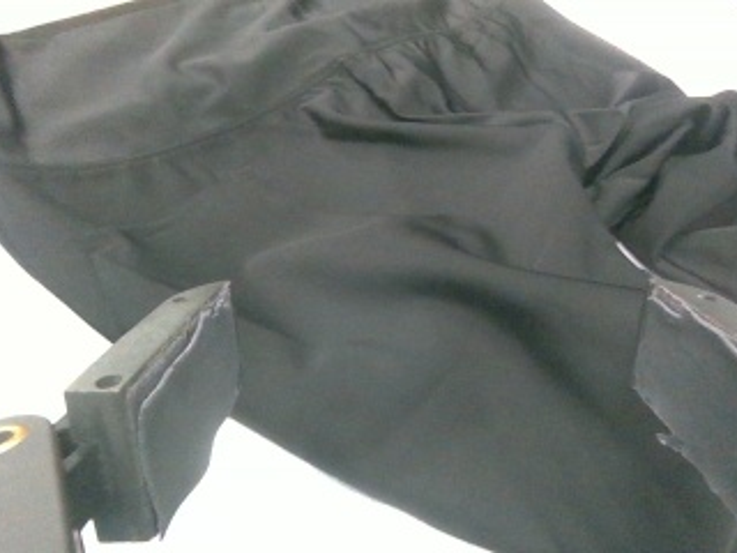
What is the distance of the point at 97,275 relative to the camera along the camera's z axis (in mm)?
174

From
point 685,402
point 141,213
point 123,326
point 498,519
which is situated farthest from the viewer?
point 141,213

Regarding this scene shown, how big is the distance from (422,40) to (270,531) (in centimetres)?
26.5

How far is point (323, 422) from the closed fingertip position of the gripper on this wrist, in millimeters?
61

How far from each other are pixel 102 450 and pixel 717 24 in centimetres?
48.2

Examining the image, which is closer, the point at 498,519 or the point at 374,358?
the point at 498,519

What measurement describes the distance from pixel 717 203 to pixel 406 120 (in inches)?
5.98

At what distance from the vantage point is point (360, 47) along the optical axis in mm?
268

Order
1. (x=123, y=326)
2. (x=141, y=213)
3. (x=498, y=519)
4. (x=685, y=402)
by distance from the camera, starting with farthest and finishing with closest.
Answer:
(x=141, y=213) → (x=123, y=326) → (x=498, y=519) → (x=685, y=402)

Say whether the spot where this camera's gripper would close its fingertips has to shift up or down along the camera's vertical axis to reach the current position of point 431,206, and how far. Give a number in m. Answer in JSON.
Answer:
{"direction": "up", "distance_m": 0.038}

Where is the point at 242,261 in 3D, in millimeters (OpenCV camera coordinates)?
(-46, -6, 185)

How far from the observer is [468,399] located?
16.0cm

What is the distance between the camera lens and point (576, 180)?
22.6 centimetres

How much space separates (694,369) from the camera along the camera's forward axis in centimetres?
7.5

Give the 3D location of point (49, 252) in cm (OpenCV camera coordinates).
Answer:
(-11.1, -0.8, 17.7)

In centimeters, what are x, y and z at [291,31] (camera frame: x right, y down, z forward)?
(-4.0, -13.0, 26.5)

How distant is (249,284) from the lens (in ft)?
0.589

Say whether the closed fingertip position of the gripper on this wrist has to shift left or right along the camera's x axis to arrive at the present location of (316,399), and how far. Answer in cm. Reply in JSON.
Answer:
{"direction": "left", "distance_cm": 3.0}

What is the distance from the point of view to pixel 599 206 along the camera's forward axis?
224 millimetres

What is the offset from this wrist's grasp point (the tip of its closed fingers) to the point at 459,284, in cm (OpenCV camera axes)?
(1.9, -0.5, 6.7)

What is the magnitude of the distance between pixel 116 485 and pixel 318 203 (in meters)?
0.153

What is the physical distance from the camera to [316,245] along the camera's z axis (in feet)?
0.636

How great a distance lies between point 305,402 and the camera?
0.156 m

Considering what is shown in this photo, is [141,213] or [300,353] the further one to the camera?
[141,213]

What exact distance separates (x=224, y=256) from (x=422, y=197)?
0.287 ft

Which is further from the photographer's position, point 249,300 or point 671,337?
point 249,300

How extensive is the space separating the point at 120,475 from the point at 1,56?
10.04 inches
